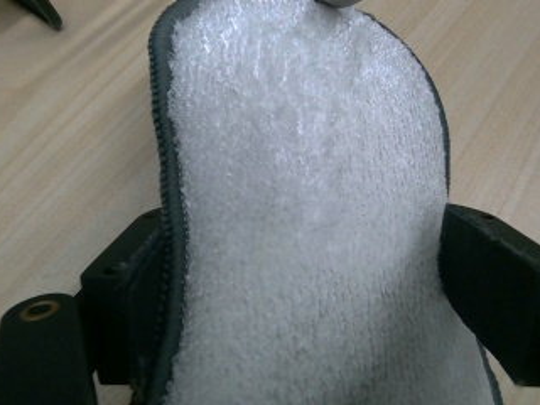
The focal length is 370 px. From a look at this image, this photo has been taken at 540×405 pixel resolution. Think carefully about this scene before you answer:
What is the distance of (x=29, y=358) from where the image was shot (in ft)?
0.17

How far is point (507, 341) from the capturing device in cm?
7.0

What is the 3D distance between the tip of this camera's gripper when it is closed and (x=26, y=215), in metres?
0.09

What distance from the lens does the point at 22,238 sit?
114 mm

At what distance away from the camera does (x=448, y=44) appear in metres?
0.14

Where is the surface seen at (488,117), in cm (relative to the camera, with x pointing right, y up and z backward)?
(8.3, 3.2, -13.5)

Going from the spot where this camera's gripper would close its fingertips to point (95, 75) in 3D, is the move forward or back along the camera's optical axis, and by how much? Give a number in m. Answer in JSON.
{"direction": "forward", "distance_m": 0.020}

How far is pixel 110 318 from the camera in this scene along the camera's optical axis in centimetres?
6.6

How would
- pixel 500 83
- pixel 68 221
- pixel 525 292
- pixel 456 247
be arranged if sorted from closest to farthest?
pixel 525 292 < pixel 456 247 < pixel 68 221 < pixel 500 83

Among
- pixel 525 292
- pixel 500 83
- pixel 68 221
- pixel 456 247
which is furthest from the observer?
pixel 500 83

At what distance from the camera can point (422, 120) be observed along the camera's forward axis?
0.10 m

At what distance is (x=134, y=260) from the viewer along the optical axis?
70mm

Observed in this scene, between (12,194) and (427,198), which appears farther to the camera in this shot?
(12,194)

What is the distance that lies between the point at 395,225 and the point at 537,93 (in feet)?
0.33

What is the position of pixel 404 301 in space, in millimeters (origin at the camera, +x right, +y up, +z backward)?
(32, -24, -87)

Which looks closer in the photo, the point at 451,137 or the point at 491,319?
the point at 491,319

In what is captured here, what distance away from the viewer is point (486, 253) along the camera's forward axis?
0.250ft

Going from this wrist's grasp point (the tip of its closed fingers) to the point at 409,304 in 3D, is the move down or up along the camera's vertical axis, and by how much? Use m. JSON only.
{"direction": "down", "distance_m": 0.018}

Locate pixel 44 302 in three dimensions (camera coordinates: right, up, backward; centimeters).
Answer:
(-3.9, -1.8, -6.4)

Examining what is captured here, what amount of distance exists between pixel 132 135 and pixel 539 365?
0.410ft

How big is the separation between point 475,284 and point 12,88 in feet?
0.51

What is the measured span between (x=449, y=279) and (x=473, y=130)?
0.07 m

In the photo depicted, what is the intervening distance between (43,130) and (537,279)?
144 mm

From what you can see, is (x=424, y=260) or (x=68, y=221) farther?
(x=68, y=221)

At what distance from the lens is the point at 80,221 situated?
0.12 meters

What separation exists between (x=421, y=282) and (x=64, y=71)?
0.14 metres

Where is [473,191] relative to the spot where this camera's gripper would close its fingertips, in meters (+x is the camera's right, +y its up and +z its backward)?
(0.058, 0.010, -0.013)
